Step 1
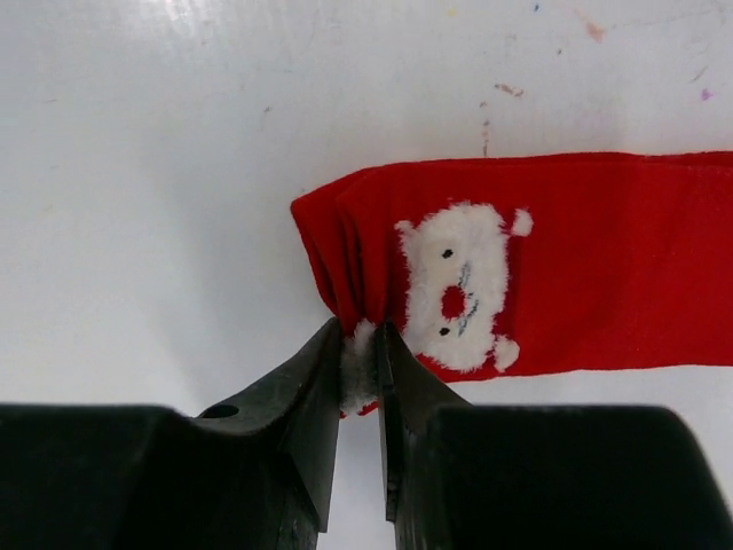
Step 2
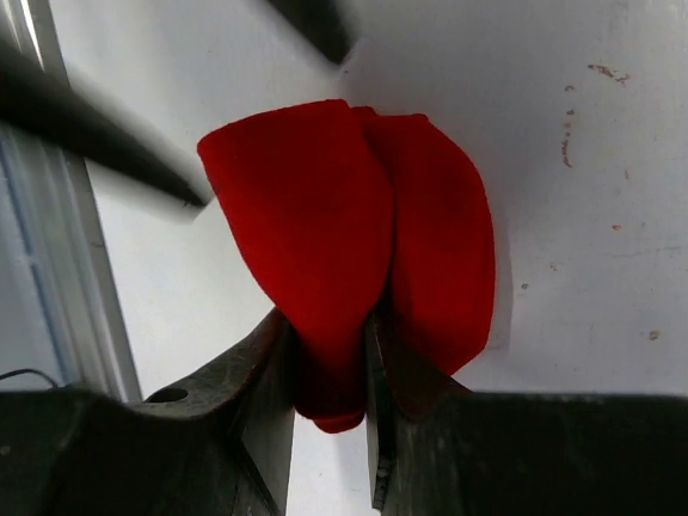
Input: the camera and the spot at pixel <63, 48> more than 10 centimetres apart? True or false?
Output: True
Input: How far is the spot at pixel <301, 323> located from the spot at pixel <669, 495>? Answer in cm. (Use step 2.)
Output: 9.3 centimetres
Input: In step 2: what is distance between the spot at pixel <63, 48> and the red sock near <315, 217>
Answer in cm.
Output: 17.9 centimetres
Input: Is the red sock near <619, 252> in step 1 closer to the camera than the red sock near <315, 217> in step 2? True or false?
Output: False
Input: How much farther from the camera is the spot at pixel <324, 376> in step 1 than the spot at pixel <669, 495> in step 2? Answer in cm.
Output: 7.4 centimetres
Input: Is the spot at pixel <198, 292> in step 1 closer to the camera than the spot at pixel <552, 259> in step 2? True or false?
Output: False
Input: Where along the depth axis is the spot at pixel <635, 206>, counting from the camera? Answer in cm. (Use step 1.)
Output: 13.3 centimetres
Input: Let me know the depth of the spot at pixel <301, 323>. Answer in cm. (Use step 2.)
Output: 11.8 centimetres
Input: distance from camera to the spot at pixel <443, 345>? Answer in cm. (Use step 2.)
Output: 12.1 centimetres
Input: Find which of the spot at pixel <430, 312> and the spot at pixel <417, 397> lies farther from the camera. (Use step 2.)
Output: The spot at pixel <430, 312>
